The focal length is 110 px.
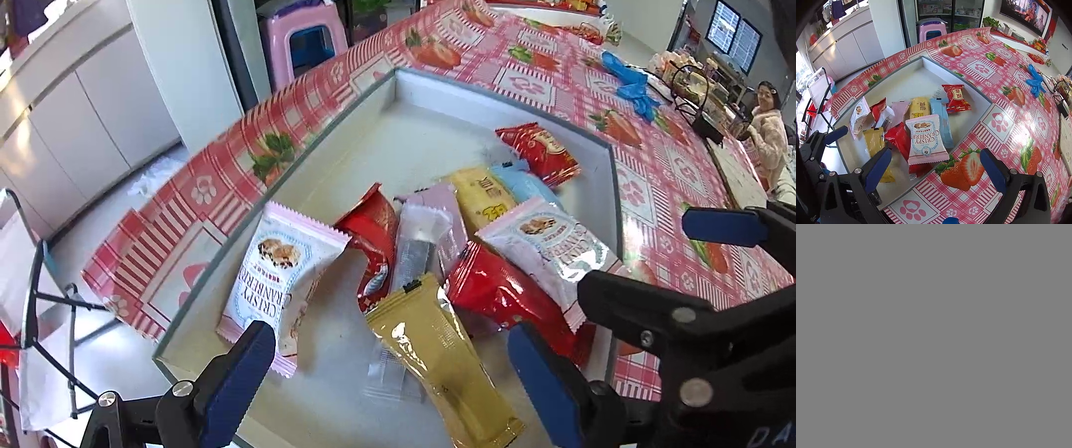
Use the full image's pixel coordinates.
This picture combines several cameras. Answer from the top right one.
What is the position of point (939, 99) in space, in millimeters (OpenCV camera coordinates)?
(8, -37, 207)

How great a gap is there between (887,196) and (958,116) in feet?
0.667

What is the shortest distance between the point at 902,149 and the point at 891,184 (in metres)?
0.073

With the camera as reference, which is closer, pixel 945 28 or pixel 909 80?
pixel 909 80

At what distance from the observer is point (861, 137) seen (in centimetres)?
18.4

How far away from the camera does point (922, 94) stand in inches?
8.91

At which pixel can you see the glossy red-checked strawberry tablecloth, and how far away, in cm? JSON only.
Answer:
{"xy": [1011, 110], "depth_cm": 21.2}

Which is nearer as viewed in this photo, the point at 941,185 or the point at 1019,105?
the point at 941,185

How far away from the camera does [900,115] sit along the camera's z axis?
18.2 cm

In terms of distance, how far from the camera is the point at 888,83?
0.742 ft

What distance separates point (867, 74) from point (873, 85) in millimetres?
42

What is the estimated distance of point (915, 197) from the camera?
0.464 ft

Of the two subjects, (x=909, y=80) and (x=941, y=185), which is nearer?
(x=941, y=185)

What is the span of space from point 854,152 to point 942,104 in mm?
211

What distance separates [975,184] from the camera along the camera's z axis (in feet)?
0.491

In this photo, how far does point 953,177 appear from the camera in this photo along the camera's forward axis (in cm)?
15.8

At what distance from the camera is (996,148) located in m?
0.176

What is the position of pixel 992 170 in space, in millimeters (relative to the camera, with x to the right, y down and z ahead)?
(48, 45, 73)
